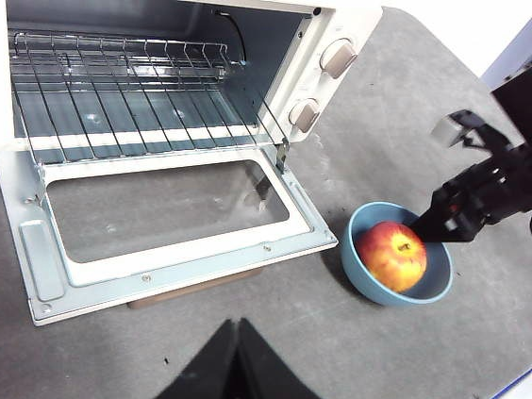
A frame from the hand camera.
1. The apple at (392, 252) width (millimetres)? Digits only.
71
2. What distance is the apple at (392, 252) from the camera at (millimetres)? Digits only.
439
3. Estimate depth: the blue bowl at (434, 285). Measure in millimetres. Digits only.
458
